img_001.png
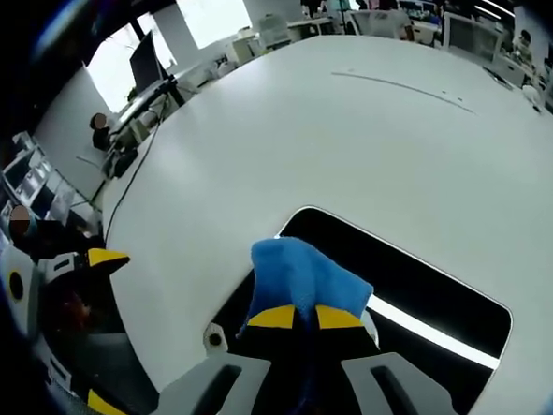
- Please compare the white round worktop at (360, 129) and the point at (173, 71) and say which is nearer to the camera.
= white round worktop at (360, 129)
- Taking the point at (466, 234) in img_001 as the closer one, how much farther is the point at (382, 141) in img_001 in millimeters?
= 85
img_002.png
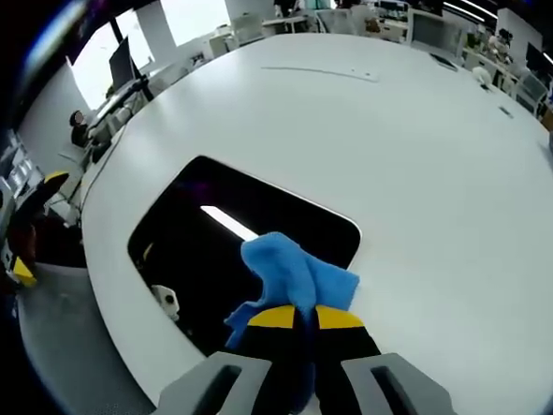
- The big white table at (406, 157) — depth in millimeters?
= 180
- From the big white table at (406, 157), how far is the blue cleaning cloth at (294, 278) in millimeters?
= 179
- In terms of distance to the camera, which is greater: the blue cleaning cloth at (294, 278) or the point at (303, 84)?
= point at (303, 84)
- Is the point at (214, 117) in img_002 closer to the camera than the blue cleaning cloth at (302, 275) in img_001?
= No.
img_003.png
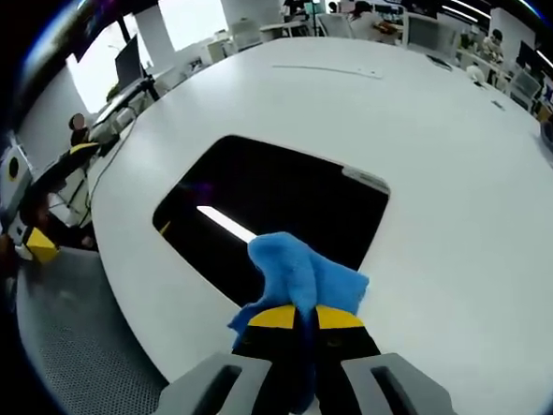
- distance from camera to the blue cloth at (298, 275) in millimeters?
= 112
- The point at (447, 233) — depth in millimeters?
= 128
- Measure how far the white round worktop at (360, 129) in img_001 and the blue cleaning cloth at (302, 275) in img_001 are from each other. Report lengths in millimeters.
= 195
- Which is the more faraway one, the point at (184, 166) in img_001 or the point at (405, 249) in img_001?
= point at (184, 166) in img_001
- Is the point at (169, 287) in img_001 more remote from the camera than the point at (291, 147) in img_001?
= No.
